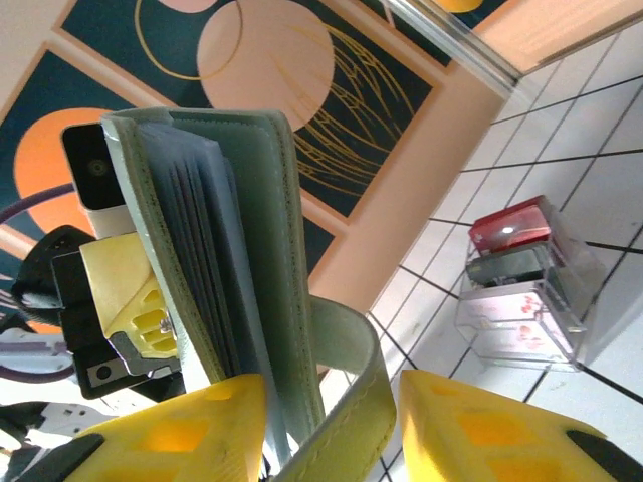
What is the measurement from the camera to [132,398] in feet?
0.936

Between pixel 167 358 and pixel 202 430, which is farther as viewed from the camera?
pixel 167 358

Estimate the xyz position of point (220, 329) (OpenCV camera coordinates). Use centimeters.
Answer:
(-2.1, 1.8, 8.4)

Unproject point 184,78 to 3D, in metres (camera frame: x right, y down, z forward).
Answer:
(-0.250, -0.304, 0.721)

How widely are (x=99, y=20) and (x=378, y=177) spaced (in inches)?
22.59

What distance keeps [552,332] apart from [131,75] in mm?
757

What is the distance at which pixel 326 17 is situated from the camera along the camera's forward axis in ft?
2.413

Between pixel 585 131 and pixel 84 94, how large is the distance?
77.8 centimetres

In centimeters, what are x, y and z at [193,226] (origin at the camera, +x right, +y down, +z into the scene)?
(-2.4, -0.4, 7.5)

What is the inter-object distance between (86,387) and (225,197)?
0.152 meters

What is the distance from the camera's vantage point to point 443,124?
779mm

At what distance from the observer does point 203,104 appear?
0.731m

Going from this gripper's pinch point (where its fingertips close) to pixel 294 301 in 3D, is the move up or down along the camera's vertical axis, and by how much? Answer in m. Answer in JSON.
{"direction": "up", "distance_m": 0.023}

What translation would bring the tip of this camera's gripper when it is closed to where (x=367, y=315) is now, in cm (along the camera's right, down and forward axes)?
(8.1, 9.3, 62.4)

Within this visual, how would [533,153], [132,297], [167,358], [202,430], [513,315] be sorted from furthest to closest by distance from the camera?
[533,153] → [513,315] → [167,358] → [132,297] → [202,430]

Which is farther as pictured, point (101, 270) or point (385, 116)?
point (385, 116)

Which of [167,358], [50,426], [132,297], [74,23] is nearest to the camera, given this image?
[132,297]

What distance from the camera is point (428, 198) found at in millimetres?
787

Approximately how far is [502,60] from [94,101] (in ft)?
2.480

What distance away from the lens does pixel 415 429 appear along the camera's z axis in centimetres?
7.5

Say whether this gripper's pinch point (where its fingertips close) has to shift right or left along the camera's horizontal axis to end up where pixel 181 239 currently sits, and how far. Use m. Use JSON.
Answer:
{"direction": "left", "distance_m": 0.028}

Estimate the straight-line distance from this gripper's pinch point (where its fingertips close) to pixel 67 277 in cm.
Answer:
14.5

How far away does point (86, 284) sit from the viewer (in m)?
0.180

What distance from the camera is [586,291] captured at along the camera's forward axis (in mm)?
311

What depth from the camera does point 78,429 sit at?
0.418 m

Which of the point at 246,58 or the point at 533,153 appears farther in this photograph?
the point at 246,58

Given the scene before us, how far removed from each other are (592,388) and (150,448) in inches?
12.31
